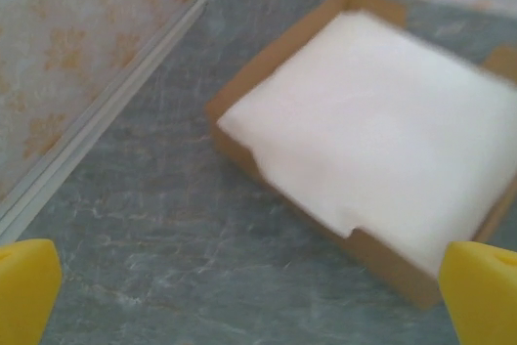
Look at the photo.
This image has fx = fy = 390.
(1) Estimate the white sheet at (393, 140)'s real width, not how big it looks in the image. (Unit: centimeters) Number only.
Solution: 20
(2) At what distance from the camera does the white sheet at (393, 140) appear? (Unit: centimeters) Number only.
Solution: 30
